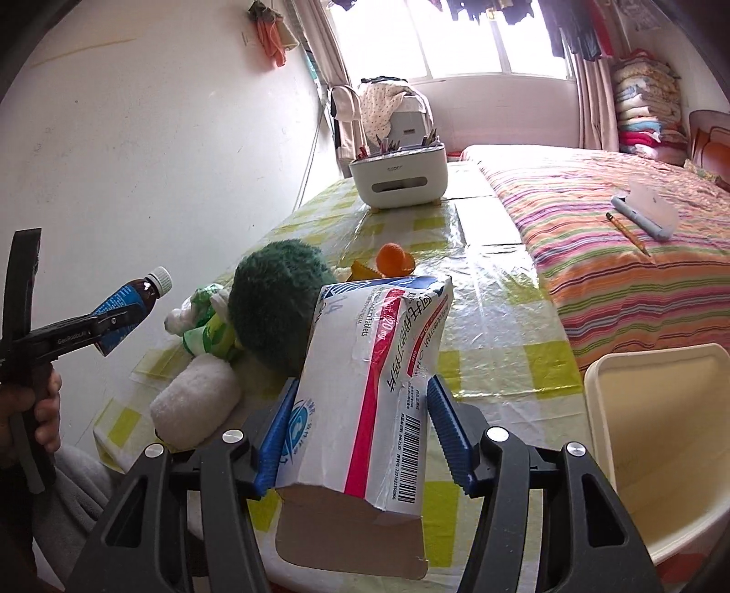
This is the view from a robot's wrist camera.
> Which is closer to where the photo was taken from, the spot at pixel <233, 464> or the spot at pixel <529, 404>?
[1] the spot at pixel <529, 404> [2] the spot at pixel <233, 464>
2
> Taking depth into account, what's the distance between the spot at pixel <351, 396> and the spot at pixel <270, 310>?
[1] 0.12 metres [2] 0.06 metres
1
> between the spot at pixel <351, 396> and the spot at pixel <270, 310> which is further from camera
[1] the spot at pixel <270, 310> [2] the spot at pixel <351, 396>
1
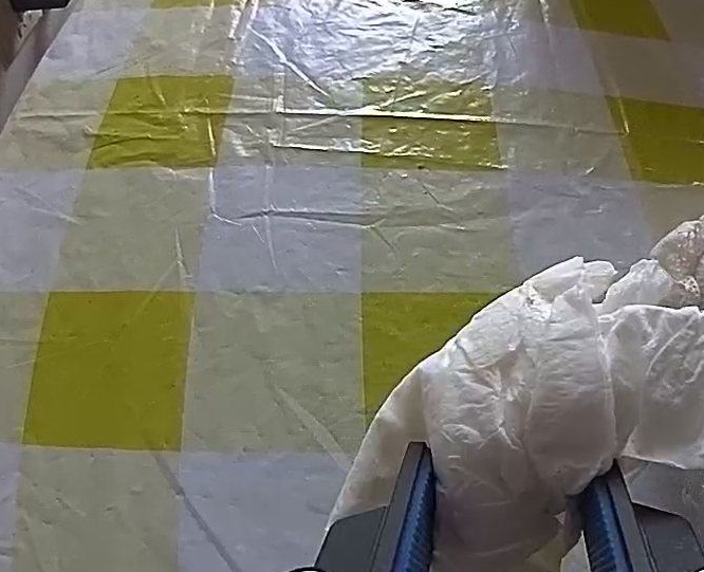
> Which is closer to where the photo was taken from, the spot at pixel <131, 50> or the spot at pixel <302, 293>?
[1] the spot at pixel <302, 293> [2] the spot at pixel <131, 50>
1
> Taking depth into account, what's the distance between the spot at pixel <131, 50> and the spot at pixel <403, 494>?
[1] 0.27 metres [2] 0.18 metres
1
> between the spot at pixel <99, 160> and the spot at pixel <529, 441> which is further from camera
[1] the spot at pixel <99, 160> [2] the spot at pixel <529, 441>
1
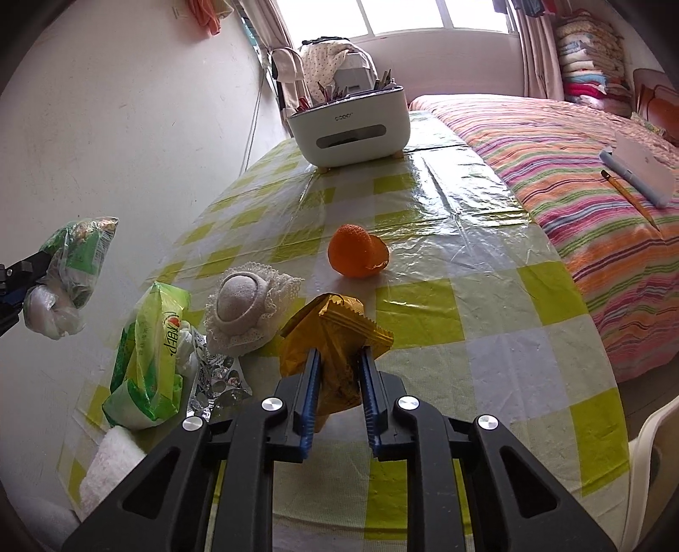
> Which is closer to where the photo was taken from, the spot at pixel <311, 206> or the spot at pixel <374, 208>?
[1] the spot at pixel <311, 206> [2] the spot at pixel <374, 208>
2
> Taking depth into account, what's the distance between the spot at pixel <295, 384> and the spot at pixel <311, 206>?
[1] 0.54 metres [2] 0.29 metres [3] 1.00 metres [4] 0.16 metres
2
> between the spot at pixel <295, 384> and the spot at pixel <303, 192> which is further from camera
[1] the spot at pixel <303, 192> [2] the spot at pixel <295, 384>
1
